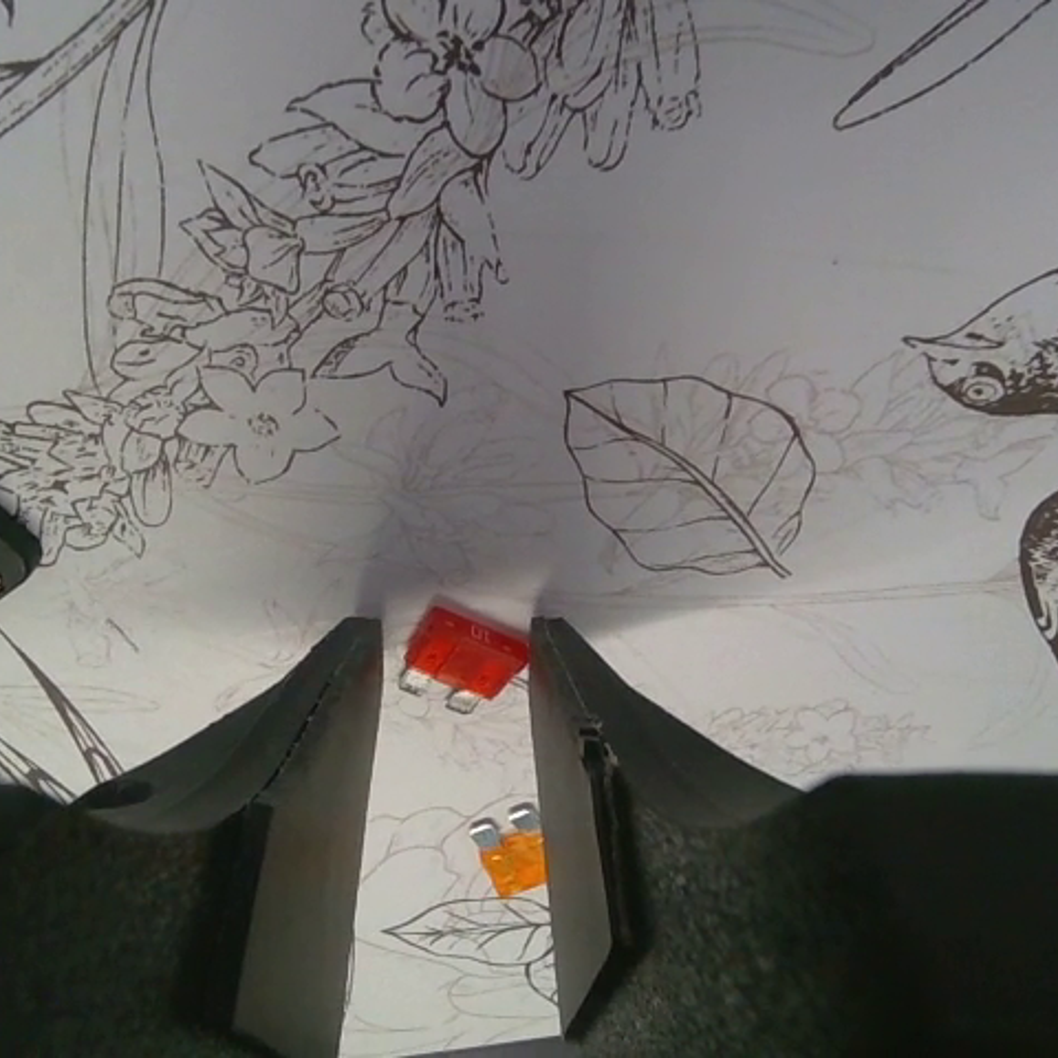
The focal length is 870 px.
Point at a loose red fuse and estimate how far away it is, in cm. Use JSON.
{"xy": [463, 653], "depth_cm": 15.0}
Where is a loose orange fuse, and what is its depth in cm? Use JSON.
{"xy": [510, 851], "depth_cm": 17.9}
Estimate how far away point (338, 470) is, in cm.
13.5
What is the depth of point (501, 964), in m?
0.20
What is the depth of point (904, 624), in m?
0.15
